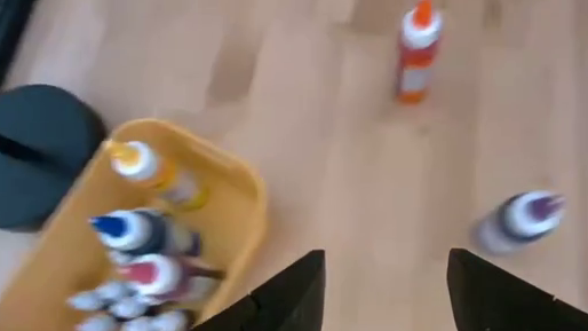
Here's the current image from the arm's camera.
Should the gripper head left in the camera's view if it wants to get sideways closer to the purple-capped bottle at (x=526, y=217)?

no

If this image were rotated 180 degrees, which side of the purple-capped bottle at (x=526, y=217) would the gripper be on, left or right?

right

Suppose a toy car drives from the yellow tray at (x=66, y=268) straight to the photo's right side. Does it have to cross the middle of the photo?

yes

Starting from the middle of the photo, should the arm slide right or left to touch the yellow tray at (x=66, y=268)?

left

